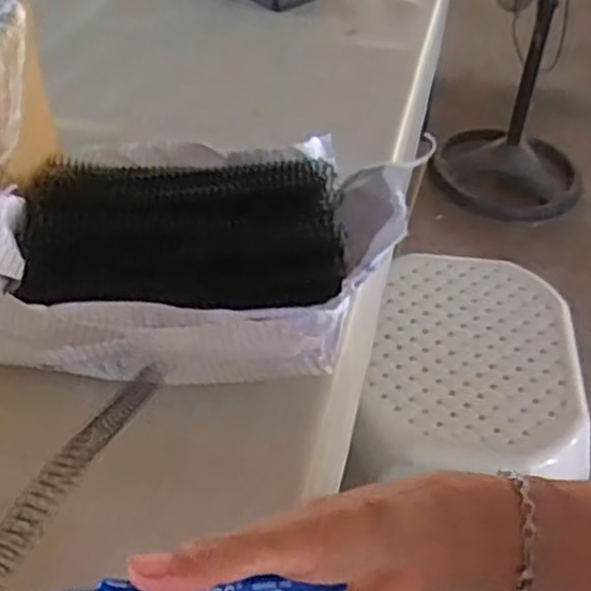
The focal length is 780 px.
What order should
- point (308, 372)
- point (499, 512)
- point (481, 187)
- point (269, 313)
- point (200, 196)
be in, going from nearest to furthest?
1. point (499, 512)
2. point (308, 372)
3. point (269, 313)
4. point (200, 196)
5. point (481, 187)

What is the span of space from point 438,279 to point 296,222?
17.11 inches

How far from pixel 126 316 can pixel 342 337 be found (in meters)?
0.149

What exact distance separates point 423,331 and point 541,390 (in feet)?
0.471

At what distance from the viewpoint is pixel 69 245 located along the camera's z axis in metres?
0.545

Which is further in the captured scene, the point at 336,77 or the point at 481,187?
the point at 481,187

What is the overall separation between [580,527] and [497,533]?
0.146 ft

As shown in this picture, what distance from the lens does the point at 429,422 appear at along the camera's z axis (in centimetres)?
80.8

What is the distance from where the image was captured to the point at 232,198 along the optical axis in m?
0.570

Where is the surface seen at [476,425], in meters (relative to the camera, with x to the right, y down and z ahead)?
(0.185, 0.132, 0.804)

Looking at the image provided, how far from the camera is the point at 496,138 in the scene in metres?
1.901

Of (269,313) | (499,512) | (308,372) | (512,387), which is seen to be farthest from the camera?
(512,387)

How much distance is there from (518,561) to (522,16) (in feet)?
4.821

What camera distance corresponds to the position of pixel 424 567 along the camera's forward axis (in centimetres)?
33.1

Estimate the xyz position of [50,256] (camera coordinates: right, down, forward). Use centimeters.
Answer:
(-16.9, -2.7, 53.9)

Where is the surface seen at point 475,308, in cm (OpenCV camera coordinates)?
(21.2, 1.5, 92.0)

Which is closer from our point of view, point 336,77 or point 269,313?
point 269,313

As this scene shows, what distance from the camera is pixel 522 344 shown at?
2.890ft

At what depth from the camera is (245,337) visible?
469 mm

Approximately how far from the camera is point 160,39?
0.844 m

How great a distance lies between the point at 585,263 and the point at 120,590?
1.552m

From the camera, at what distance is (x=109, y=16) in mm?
857

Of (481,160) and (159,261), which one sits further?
(481,160)
